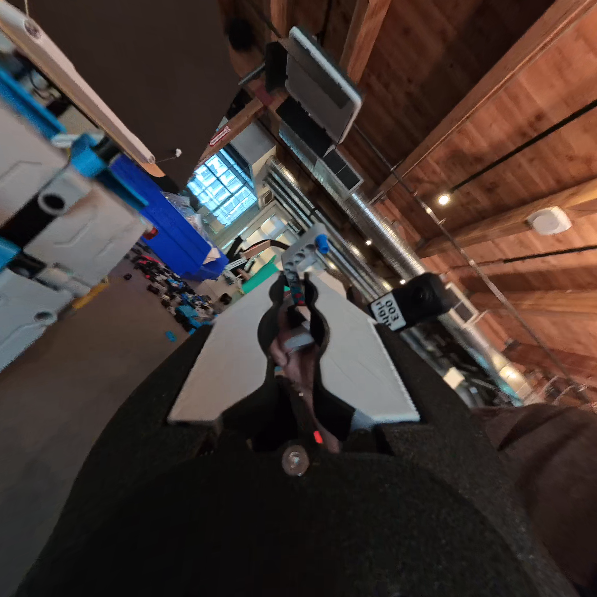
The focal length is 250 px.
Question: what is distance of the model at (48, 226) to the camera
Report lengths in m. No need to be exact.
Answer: Roughly 0.09 metres from the viewpoint.

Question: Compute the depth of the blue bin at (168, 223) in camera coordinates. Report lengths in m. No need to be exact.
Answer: Approximately 0.55 metres.

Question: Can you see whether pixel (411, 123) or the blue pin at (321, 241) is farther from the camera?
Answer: Pixel (411, 123) lies farther out.

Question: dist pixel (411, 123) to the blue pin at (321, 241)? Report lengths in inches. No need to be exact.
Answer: Roughly 149 inches in a straight line.

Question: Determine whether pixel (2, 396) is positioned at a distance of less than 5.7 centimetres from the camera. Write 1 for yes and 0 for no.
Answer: 0

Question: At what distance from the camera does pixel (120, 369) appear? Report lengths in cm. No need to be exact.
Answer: Around 21 centimetres.

